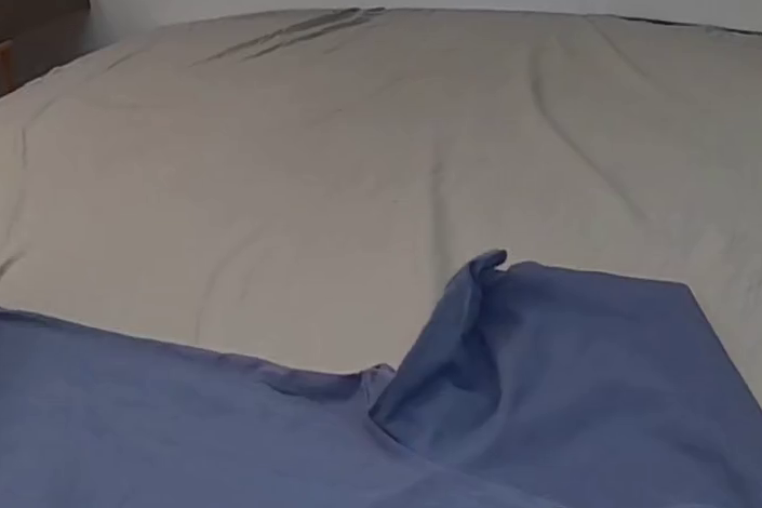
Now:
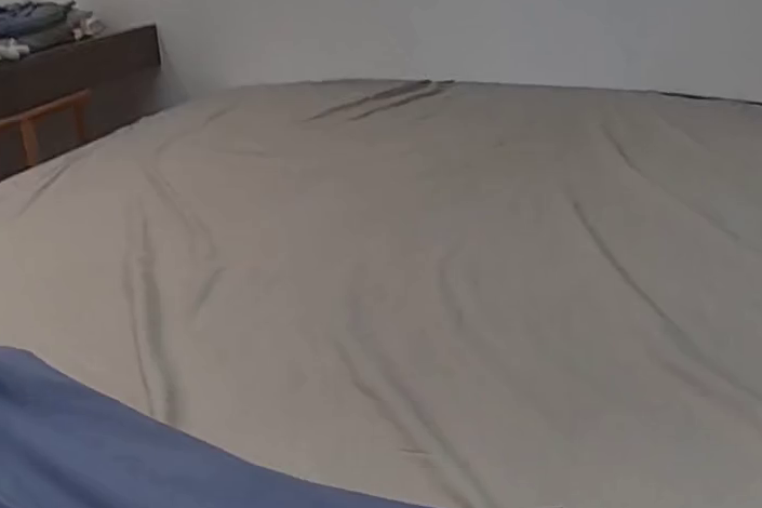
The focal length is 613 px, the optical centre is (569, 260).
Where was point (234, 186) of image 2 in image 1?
[81, 151]
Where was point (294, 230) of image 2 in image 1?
[97, 212]
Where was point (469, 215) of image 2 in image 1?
[295, 185]
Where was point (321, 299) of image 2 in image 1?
[65, 318]
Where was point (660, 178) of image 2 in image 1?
[573, 127]
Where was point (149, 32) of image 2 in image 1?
out of view
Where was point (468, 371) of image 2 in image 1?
[159, 456]
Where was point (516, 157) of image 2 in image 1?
[399, 100]
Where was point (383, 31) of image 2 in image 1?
out of view
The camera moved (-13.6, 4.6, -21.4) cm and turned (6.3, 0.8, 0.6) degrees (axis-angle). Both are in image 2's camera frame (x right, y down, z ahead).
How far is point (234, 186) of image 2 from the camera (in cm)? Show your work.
Same point in image 1: (81, 151)
Lens distortion: too large to triangulate
Depth ≈ 85.0 cm
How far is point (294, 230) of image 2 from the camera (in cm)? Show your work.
Same point in image 1: (97, 212)
Lens distortion: too large to triangulate
Depth ≈ 69.4 cm
